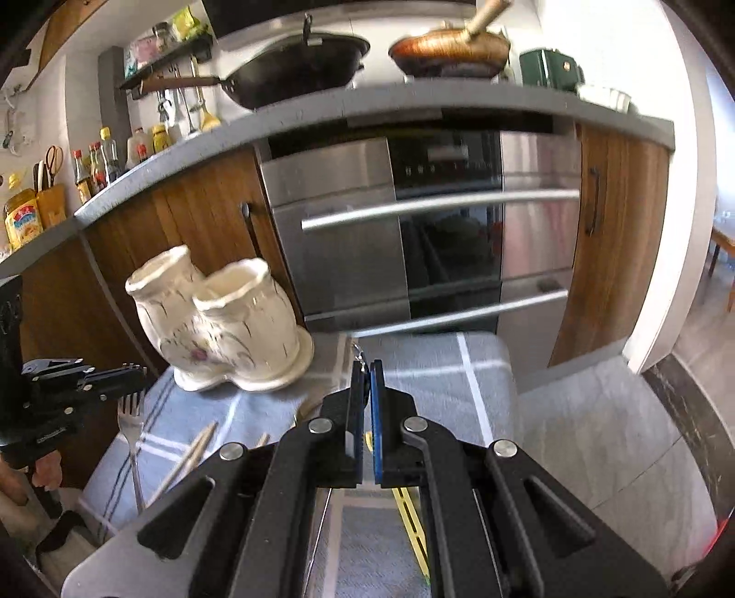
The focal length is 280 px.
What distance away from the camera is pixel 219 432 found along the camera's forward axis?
23.9 centimetres

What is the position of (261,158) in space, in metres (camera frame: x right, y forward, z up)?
(-0.164, 0.388, 0.229)

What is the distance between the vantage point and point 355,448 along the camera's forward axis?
75 mm

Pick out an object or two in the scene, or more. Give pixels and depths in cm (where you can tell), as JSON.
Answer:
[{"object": "silver fork", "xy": [131, 423]}, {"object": "white two-cup ceramic holder", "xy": [221, 331], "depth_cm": 22.3}, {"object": "steel oven", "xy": [395, 239], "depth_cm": 46.9}]

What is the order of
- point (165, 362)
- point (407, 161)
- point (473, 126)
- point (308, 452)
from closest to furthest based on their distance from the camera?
point (308, 452) → point (407, 161) → point (473, 126) → point (165, 362)

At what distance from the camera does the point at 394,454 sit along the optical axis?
71 millimetres

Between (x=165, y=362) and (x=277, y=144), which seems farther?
(x=165, y=362)

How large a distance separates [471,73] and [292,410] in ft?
2.461

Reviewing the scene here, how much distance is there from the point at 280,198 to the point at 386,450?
42.6 centimetres

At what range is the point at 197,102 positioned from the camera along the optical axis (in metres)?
0.662

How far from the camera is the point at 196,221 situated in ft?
1.379

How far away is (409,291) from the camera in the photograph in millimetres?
525

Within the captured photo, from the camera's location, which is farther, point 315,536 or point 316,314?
point 316,314

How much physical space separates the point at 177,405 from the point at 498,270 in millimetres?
577

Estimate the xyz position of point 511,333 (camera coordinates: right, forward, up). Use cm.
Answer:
(33.6, 58.4, -7.3)

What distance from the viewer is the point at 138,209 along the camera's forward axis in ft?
1.280

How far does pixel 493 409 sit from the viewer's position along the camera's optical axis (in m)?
0.214

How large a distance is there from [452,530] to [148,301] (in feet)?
0.943
